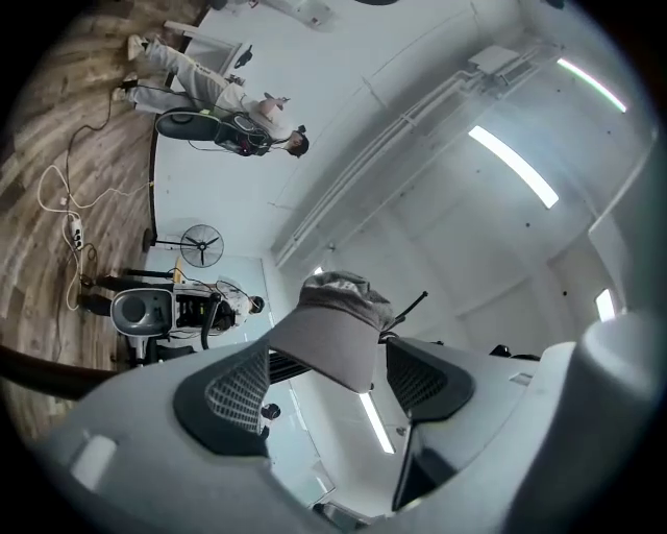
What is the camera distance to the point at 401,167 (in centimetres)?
241.9

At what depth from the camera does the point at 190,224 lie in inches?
86.70

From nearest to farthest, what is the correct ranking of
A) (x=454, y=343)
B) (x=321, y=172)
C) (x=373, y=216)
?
(x=454, y=343) → (x=321, y=172) → (x=373, y=216)

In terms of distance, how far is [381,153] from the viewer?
2019 mm

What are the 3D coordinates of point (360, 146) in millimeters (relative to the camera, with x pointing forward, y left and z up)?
(2325, -460, 2067)

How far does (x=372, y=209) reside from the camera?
2836 mm

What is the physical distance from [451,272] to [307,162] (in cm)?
293.0

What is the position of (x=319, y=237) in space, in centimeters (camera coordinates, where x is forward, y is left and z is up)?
(360.8, 32.9, 65.9)

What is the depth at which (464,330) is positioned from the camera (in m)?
1.908

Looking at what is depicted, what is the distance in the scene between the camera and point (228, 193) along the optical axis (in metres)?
2.159

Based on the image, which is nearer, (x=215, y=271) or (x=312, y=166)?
(x=312, y=166)

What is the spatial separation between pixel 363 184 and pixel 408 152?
39.87 inches

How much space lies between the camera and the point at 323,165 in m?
2.457

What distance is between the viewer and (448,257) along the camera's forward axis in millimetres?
2188

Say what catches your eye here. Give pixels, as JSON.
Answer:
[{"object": "cap", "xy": [337, 324]}]

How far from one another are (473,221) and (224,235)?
445.3 centimetres

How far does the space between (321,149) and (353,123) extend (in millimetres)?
664

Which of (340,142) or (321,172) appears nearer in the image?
(340,142)
